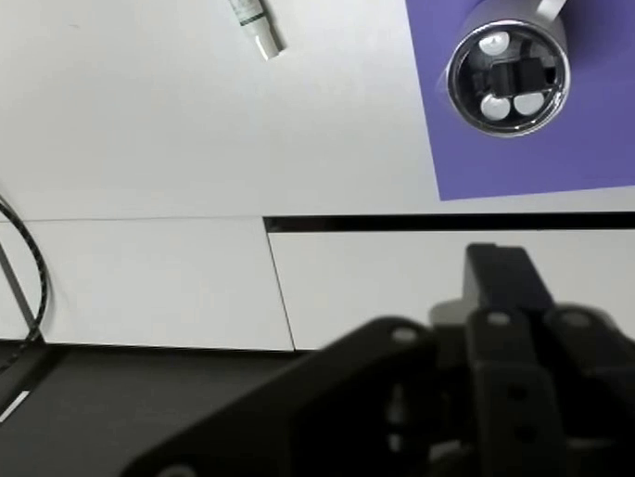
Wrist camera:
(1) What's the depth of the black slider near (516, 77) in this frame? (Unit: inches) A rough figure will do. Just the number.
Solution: 18
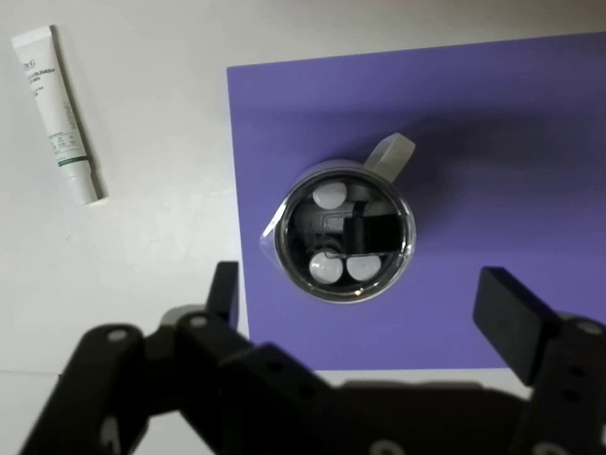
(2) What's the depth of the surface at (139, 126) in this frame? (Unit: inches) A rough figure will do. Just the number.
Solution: 15
